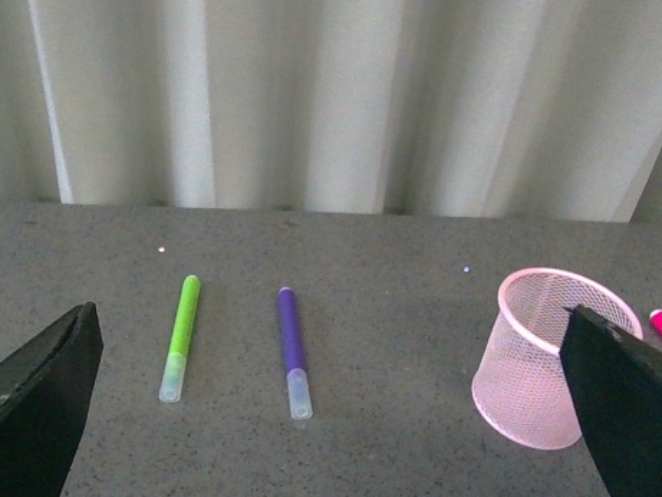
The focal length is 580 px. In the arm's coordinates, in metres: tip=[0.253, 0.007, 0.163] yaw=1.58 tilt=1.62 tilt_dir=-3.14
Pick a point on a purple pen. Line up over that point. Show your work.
Purple pen: at (293, 348)
Going straight down, the gripper lands: below the picture
Gap right in the picture ≈ 0.017 m
Gap up in the picture ≈ 0.279 m
Picture right, in the arm's axes = (cos(yaw), sin(yaw)) = (cos(1.58), sin(1.58)) = (-0.009, 1.000)
Picture up, in the arm's axes = (-sin(yaw), cos(yaw)) = (-1.000, -0.009)
Move = gap right * picture right + gap up * picture up = 0.017 * (-0.009, 1.000) + 0.279 * (-1.000, -0.009) = (-0.279, 0.014) m
Goal = tip + move = (0.253, 0.007) + (-0.279, 0.014) = (-0.026, 0.021) m
Distance to move = sqrt((-0.279)^2 + 0.014^2) = 0.279 m
Lined up already (within 0.02 m)? 0.279 >= 0.02, so no
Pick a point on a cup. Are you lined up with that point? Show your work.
Cup: at (543, 356)
Going straight down, the gripper lands: below the picture
Gap right in the picture ≈ 0.167 m
Gap up in the picture ≈ 0.191 m
Picture right, in the arm's axes = (cos(yaw), sin(yaw)) = (cos(1.58), sin(1.58)) = (-0.009, 1.000)
Picture up, in the arm's axes = (-sin(yaw), cos(yaw)) = (-1.000, -0.009)
Move = gap right * picture right + gap up * picture up = 0.167 * (-0.009, 1.000) + 0.191 * (-1.000, -0.009) = (-0.193, 0.165) m
Goal = tip + move = (0.253, 0.007) + (-0.193, 0.165) = (0.060, 0.172) m
Distance to move = sqrt((-0.193)^2 + 0.165^2) = 0.254 m
Lined up (within 0.02 m)? 0.254 >= 0.02, so no
